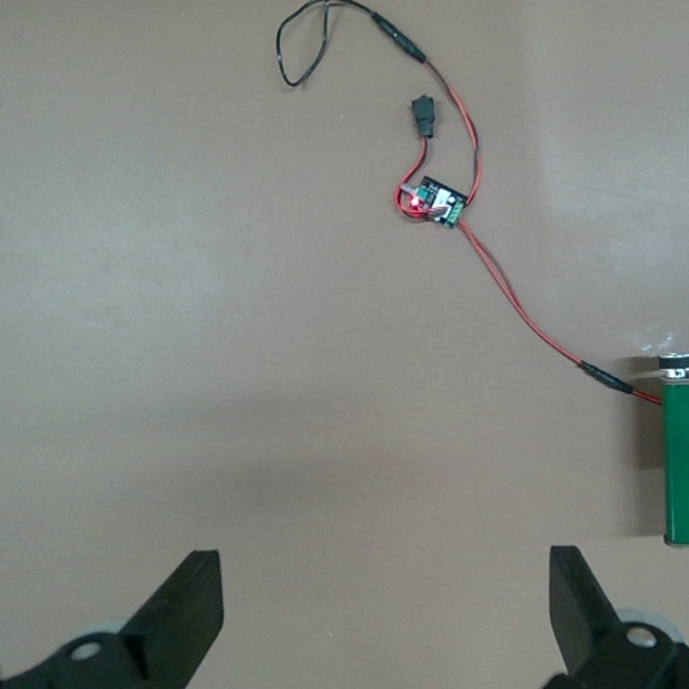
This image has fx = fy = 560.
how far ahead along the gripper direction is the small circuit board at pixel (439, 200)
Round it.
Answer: Approx. 40cm.
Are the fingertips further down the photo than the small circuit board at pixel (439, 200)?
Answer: Yes.
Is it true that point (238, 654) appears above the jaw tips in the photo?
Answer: No.
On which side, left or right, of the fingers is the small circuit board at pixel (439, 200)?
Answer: Right.
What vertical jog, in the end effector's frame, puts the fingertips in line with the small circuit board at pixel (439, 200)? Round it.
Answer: Up 18cm.
